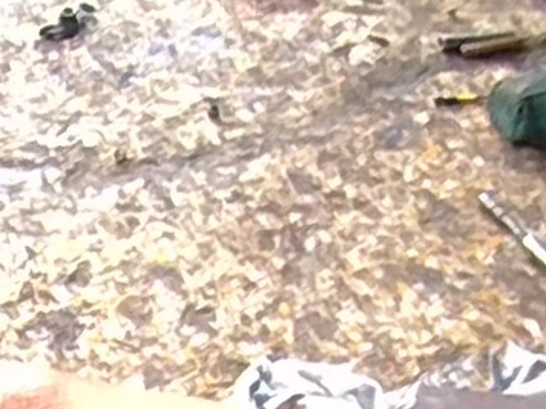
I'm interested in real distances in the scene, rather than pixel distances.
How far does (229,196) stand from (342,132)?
5.22 inches

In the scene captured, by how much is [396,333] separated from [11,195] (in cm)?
34.3

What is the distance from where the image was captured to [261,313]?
29.90 inches

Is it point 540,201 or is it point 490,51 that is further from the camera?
point 490,51

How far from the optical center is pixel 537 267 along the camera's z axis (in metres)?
0.809

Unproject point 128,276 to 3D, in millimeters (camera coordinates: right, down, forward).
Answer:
(-117, 58, 765)

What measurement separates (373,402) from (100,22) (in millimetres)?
480

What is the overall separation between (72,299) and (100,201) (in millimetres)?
101

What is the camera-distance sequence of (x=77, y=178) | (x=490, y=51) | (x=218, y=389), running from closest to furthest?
(x=218, y=389)
(x=77, y=178)
(x=490, y=51)

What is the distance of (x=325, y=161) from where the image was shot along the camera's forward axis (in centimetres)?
86.4

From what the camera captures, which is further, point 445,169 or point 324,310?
point 445,169

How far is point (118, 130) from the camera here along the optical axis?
0.860 meters

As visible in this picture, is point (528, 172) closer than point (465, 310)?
No

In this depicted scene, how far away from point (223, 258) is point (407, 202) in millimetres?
174

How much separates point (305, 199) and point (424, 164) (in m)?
0.118

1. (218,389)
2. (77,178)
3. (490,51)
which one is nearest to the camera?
(218,389)

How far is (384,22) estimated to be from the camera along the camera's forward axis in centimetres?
98.2

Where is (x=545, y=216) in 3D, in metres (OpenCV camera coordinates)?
(0.239, 0.011, 0.857)

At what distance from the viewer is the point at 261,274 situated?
0.781 m

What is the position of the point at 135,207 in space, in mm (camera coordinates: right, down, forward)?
(-117, 3, 808)

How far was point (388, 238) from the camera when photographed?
0.817 meters

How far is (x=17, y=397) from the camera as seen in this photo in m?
0.222

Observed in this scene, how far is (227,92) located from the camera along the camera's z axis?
89.9cm
